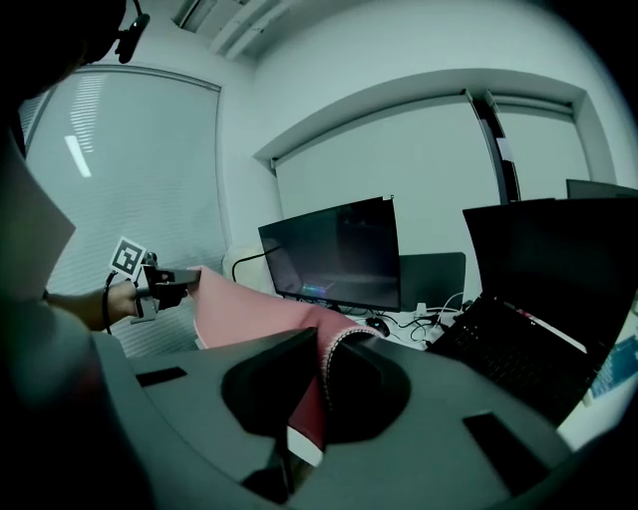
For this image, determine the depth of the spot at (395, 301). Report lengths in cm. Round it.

45 cm

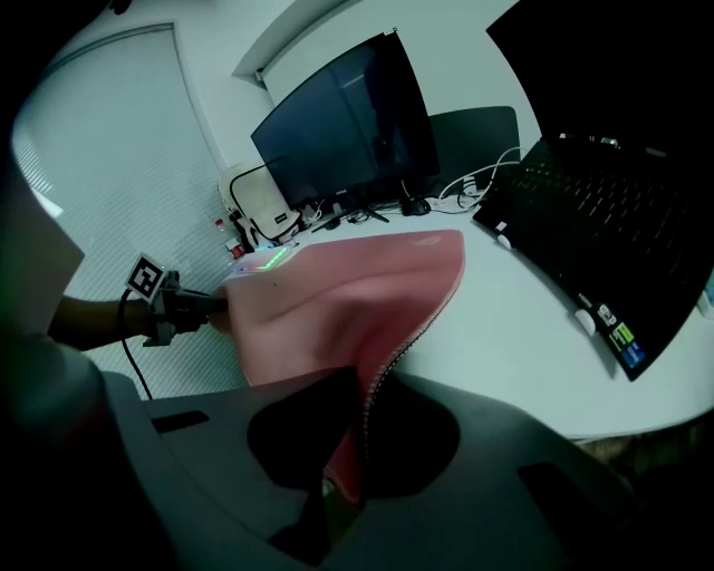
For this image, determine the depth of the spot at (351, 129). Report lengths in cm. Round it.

35 cm

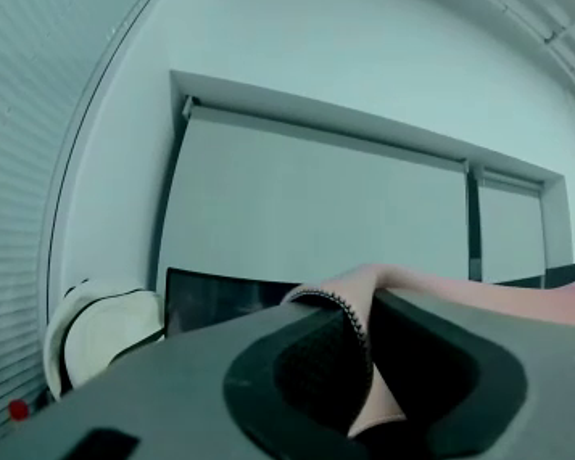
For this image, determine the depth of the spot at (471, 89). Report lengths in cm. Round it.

86 cm

